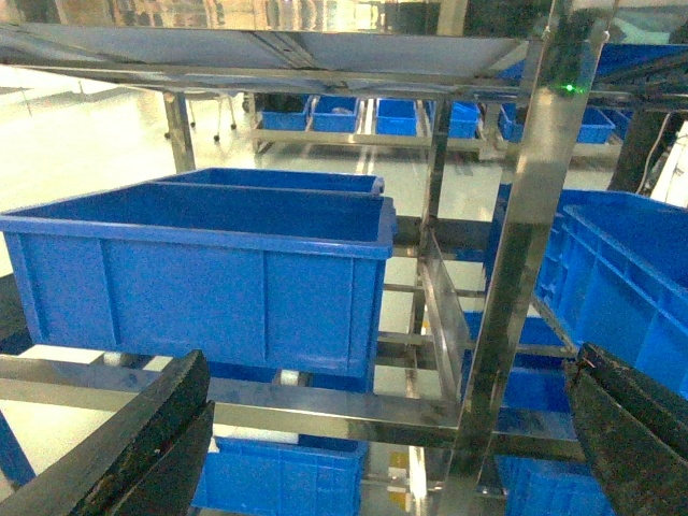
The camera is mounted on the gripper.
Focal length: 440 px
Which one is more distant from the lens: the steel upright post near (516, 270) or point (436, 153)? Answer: Point (436, 153)
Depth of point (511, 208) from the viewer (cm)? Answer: ~33.2 centimeters
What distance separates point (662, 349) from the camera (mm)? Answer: ~413 millimeters
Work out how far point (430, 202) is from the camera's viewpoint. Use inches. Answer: ~43.2 inches
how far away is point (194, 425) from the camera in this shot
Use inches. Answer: ~3.6 inches
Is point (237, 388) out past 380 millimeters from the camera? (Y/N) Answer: Y
